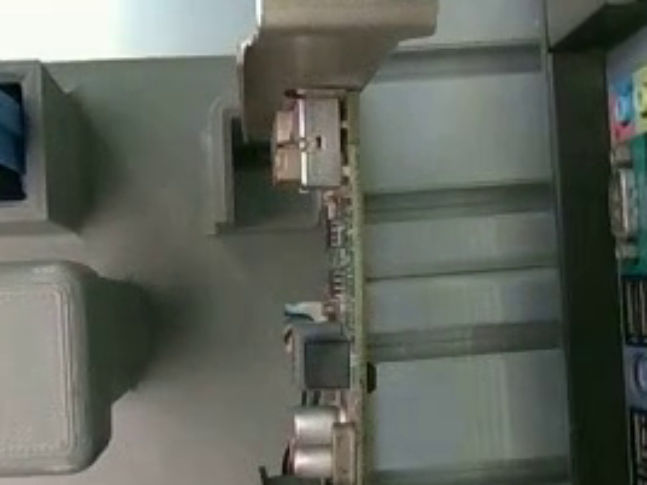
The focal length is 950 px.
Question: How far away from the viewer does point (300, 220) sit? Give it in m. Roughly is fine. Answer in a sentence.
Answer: Point (300, 220) appears at a camera distance of 0.26 m.

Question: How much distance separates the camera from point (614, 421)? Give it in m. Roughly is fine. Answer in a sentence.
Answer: From where the picture was taken, point (614, 421) is about 0.26 m away.

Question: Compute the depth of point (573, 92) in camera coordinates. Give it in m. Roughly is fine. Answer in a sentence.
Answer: Measured from the camera, point (573, 92) is 0.26 m away.

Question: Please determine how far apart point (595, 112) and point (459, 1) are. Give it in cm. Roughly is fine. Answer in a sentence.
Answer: A straight line from point (595, 112) to point (459, 1) would be 5 cm long.

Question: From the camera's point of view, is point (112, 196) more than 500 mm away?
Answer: nope

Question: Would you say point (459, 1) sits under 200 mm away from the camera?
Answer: nope

